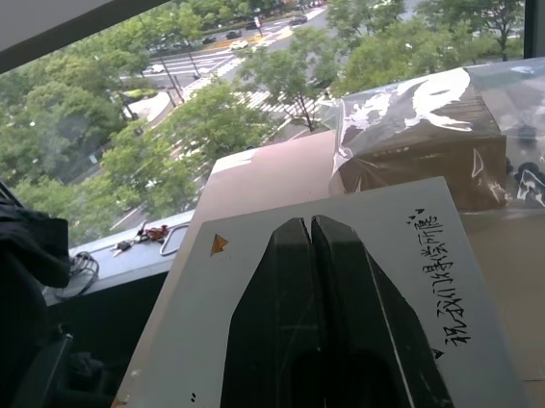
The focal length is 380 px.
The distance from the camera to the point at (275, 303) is 0.064 m.
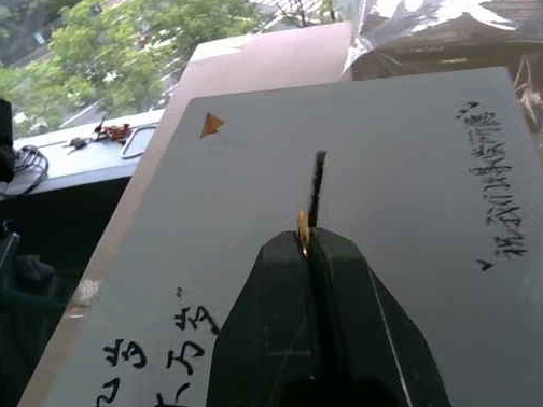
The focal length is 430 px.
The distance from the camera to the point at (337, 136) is 0.148 m.
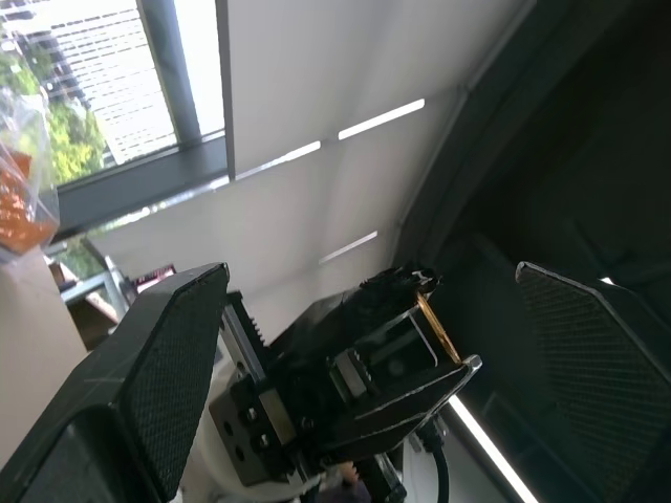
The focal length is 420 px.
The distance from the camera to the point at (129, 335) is 0.063 m.
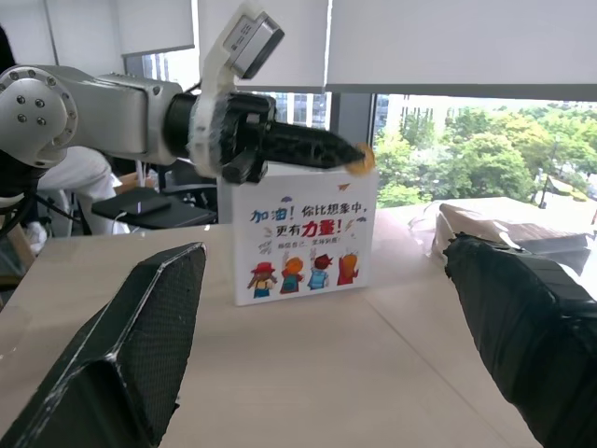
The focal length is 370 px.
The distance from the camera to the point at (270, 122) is 0.258 m.
